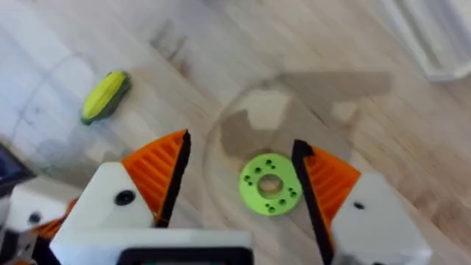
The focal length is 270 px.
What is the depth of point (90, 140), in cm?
42.4
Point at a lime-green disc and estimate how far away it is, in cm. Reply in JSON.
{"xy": [268, 165], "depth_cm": 37.5}
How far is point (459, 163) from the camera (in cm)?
36.1
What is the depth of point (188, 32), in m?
0.381
